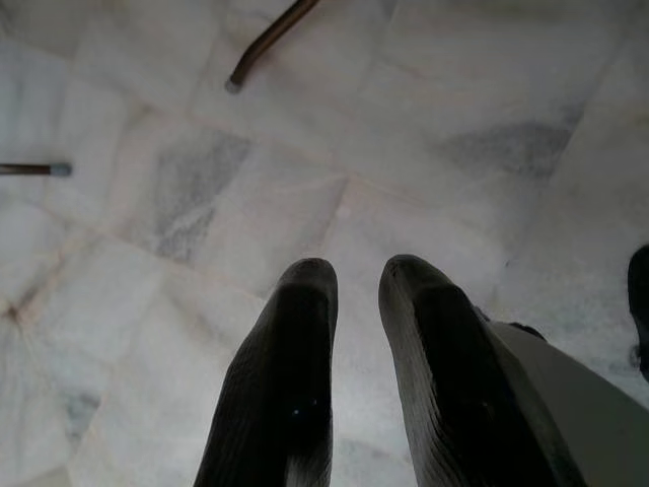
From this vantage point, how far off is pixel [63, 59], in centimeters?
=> 86.0 centimeters
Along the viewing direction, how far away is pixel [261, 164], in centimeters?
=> 71.7 centimeters
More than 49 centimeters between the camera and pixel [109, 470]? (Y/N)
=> Y
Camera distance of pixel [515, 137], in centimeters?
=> 62.7 centimeters
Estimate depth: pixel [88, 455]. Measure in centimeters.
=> 80.1 centimeters
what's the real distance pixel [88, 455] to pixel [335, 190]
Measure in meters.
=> 0.704 meters
